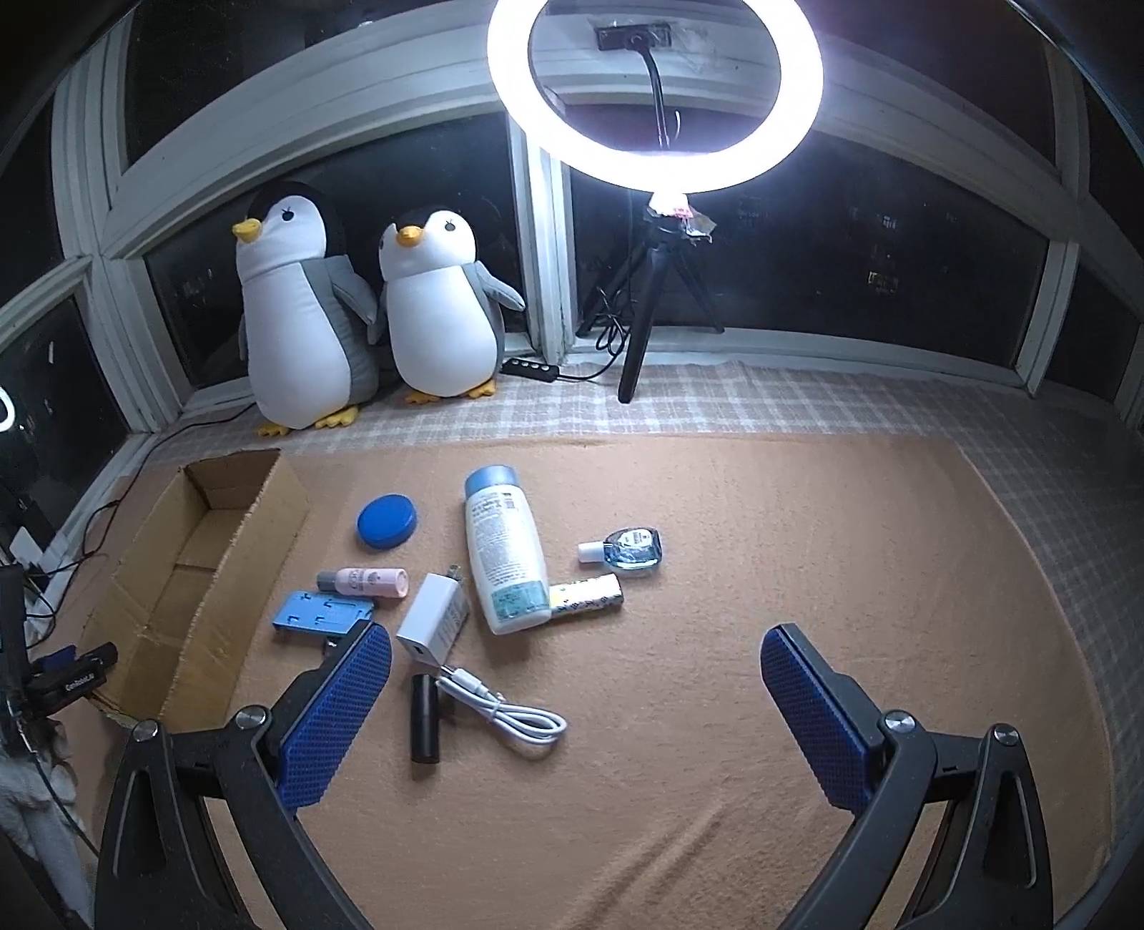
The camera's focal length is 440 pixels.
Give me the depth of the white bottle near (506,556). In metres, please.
0.270 metres.

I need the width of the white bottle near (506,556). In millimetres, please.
46 millimetres.

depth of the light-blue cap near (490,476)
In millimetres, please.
334 millimetres.

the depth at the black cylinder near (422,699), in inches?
8.7 inches.

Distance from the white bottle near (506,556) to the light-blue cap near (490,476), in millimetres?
86 millimetres.

